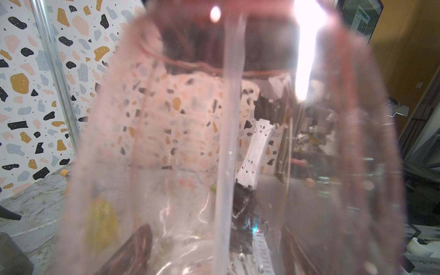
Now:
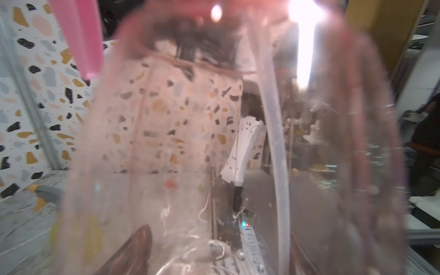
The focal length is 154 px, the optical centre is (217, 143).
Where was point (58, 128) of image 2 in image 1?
[86, 120]
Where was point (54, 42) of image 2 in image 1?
[90, 41]
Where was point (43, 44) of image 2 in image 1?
[80, 42]
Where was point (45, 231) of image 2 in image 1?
hidden
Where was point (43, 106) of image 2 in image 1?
[75, 99]
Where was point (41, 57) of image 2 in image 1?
[78, 54]
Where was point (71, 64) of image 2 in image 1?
[102, 62]
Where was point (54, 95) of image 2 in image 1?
[85, 89]
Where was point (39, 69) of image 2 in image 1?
[75, 65]
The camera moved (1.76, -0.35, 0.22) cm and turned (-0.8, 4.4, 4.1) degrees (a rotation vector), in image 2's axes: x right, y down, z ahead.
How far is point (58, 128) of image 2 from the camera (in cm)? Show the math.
Match in image 1: (86, 120)
Lens distortion: small
Without the rotation = (86, 120) rotated by (0.8, -4.4, -4.1) degrees = (62, 127)
Disparity in x = 62 - 58 = 4 px, too small to triangulate
Estimated depth: about 67.6 cm
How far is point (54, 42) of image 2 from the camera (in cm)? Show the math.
Match in image 1: (90, 41)
Lens distortion: small, but non-square pixels can throw off triangulation
Estimated depth: about 55.3 cm
